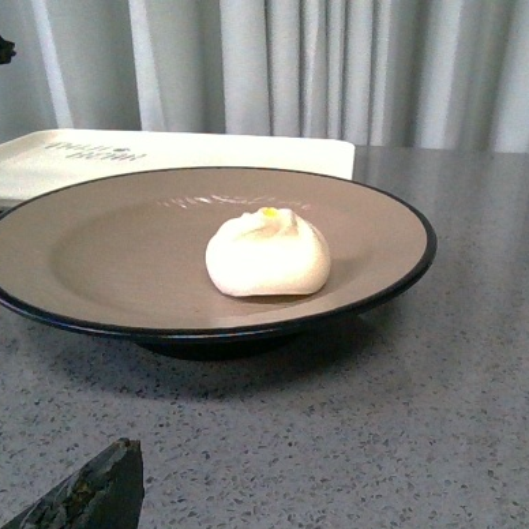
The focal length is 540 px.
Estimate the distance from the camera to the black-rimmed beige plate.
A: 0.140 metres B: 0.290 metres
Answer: B
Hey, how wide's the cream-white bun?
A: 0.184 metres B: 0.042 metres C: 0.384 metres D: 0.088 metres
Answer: B
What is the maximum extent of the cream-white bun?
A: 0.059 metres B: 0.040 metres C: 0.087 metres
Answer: A
